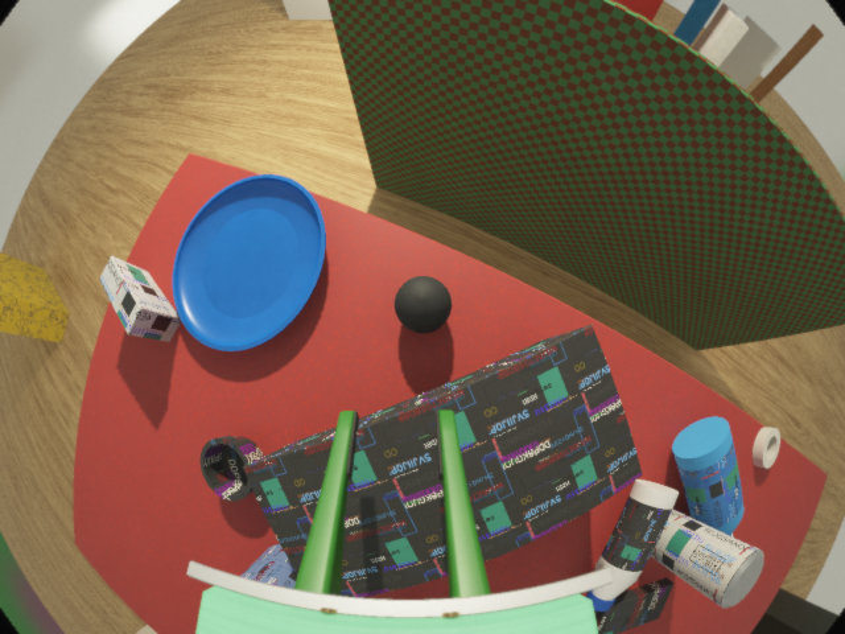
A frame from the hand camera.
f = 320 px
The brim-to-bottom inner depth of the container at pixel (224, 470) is 2.5 cm.
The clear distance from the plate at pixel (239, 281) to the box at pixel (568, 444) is 8.4 cm.
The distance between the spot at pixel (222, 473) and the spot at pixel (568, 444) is 28.1 cm.
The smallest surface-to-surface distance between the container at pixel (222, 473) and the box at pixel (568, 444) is 3.5 cm.
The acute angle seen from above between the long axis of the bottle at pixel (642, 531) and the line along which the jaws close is 69 degrees.
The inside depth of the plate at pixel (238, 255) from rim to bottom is 1.6 cm.
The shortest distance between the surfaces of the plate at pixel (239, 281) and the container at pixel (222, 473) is 7.3 cm.
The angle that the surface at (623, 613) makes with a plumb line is 90 degrees.
